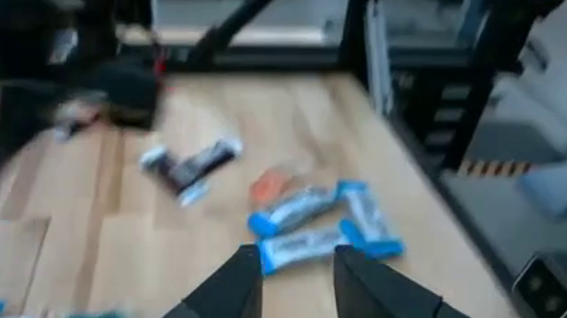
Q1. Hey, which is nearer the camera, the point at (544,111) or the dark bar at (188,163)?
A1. The dark bar at (188,163)

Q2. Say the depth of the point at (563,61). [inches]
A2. Roughly 114.5in

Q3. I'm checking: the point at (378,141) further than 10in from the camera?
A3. Yes

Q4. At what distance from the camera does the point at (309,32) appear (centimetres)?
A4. Roughly 72.8cm

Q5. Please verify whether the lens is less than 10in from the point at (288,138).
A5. No

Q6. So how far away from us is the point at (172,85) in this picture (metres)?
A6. Roughly 0.590m

